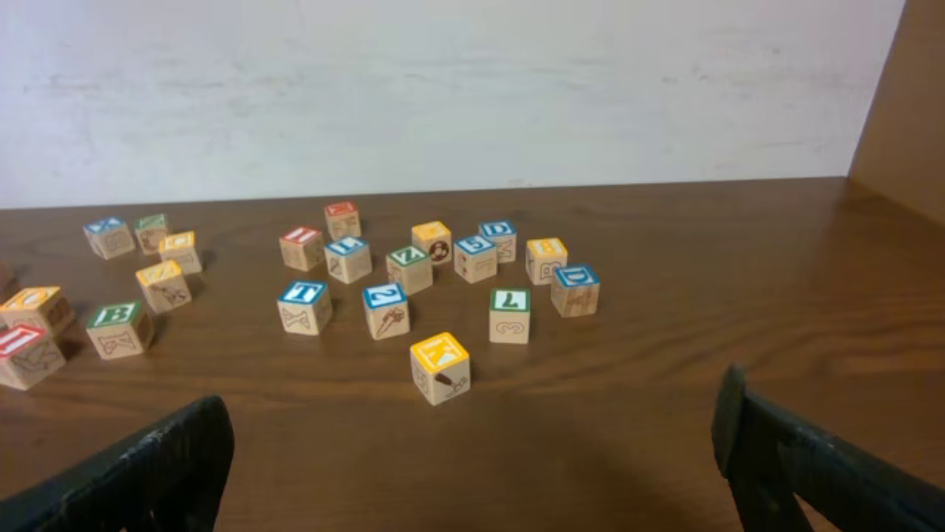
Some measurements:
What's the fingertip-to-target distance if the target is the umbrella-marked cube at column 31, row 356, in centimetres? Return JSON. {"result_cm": 38.4}
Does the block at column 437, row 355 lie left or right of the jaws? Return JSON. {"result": "left"}
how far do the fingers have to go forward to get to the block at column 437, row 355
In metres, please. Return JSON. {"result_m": 0.184}
